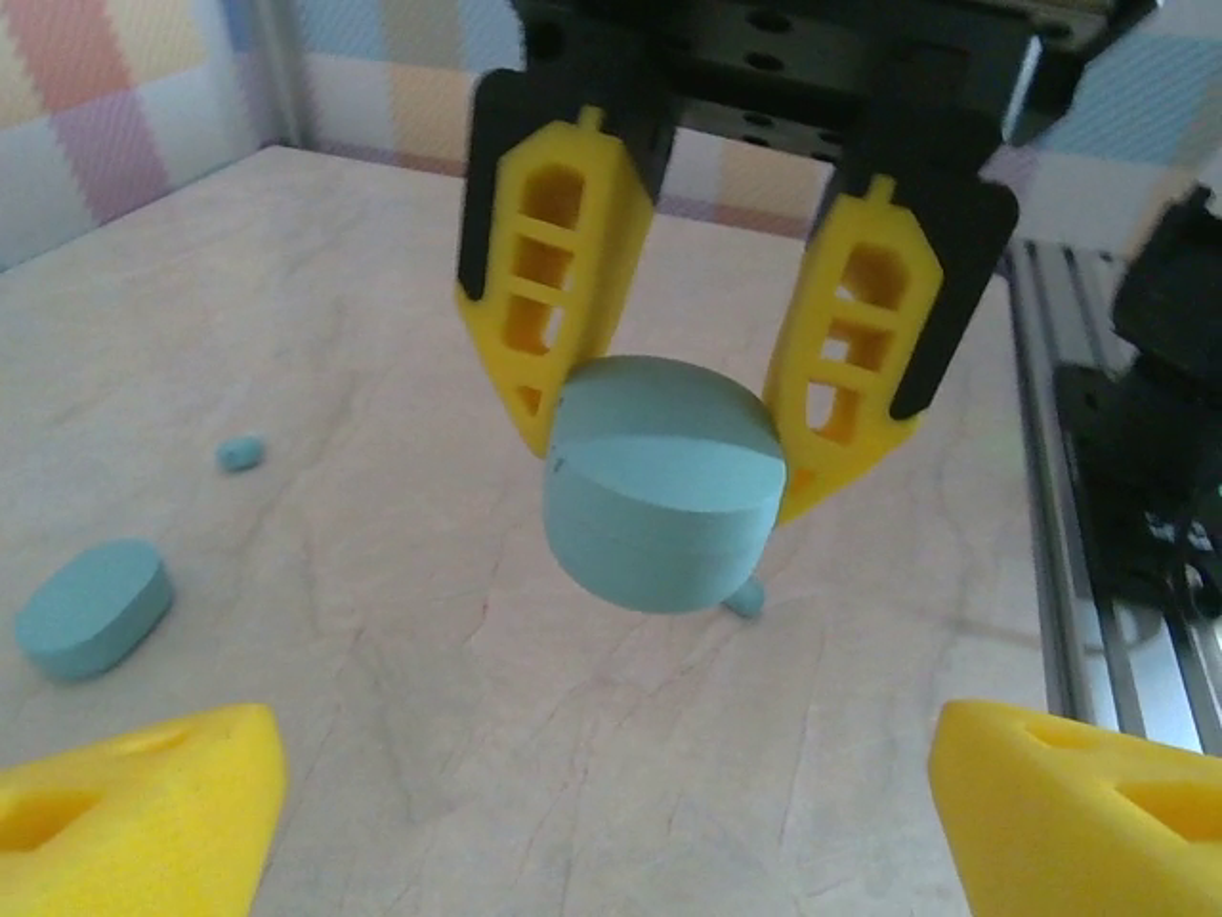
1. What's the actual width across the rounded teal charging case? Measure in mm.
roughly 37 millimeters
